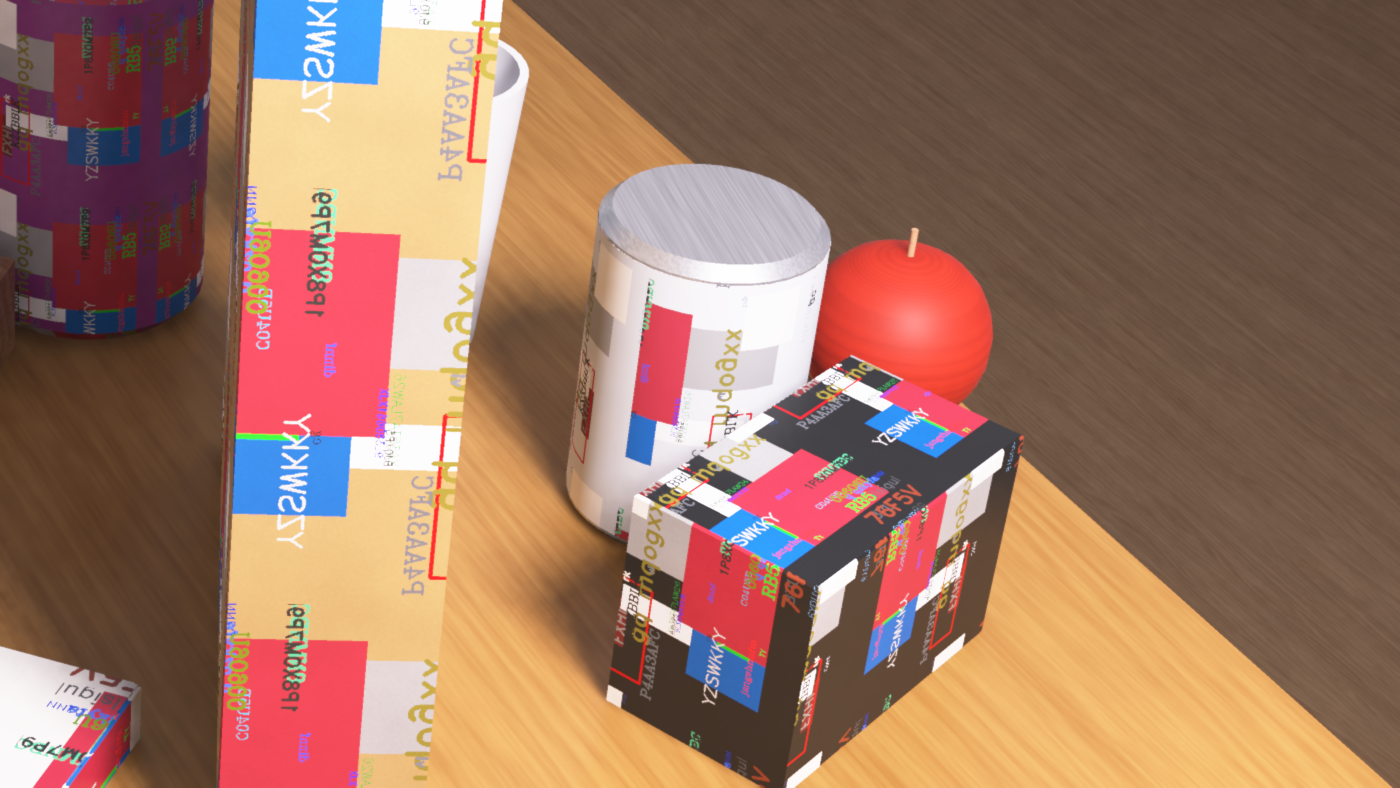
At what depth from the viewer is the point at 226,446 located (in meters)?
0.84

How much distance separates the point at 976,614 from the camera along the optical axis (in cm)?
90.6

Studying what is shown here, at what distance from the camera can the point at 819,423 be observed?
868 mm

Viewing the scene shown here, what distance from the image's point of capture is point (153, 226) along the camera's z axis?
0.98 metres

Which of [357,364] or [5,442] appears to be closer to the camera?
[357,364]

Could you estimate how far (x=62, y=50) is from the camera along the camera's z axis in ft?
3.06

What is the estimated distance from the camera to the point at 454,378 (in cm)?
70.0

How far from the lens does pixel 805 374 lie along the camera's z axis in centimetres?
91.9

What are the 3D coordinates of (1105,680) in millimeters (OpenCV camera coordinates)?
(128, 90, 904)

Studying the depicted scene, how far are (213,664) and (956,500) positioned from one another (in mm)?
227

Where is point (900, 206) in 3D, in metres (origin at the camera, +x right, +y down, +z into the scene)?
(0.197, -0.185, 2.819)

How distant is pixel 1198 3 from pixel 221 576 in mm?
2655

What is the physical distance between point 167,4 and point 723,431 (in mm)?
232

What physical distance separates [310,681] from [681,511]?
0.13 m

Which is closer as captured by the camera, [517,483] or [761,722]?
[761,722]

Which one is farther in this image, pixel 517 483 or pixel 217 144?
pixel 217 144

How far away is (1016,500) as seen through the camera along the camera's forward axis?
0.99 metres
